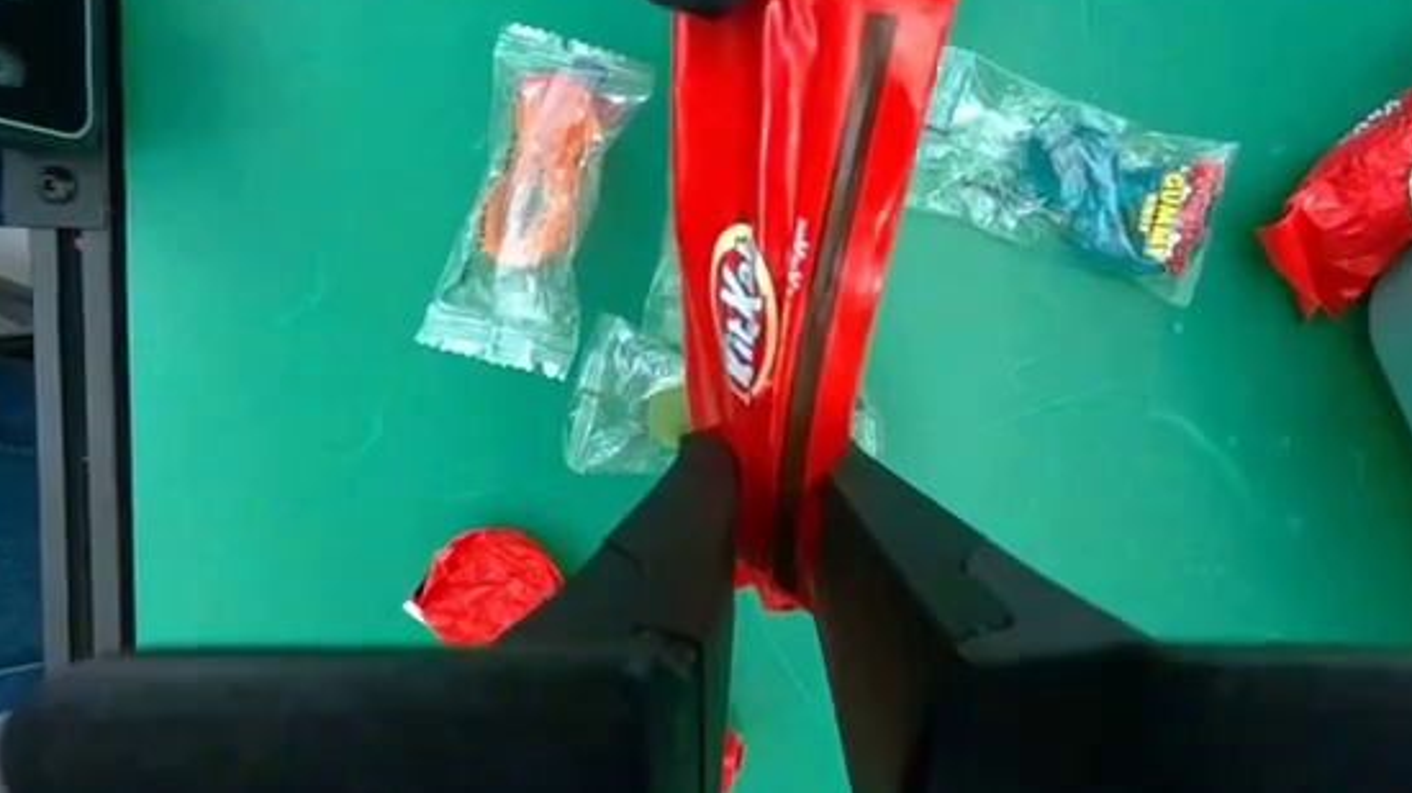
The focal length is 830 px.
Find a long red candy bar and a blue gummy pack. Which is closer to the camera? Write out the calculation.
Long red candy bar: pixel (799, 216), depth ≈ 8.7 cm
Blue gummy pack: pixel (1076, 180), depth ≈ 19.1 cm
Depths: 8.7 < 19.1
Answer: long red candy bar
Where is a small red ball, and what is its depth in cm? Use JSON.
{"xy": [486, 581], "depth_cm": 18.8}
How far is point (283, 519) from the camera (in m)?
0.206
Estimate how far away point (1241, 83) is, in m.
0.196
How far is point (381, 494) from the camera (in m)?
0.205
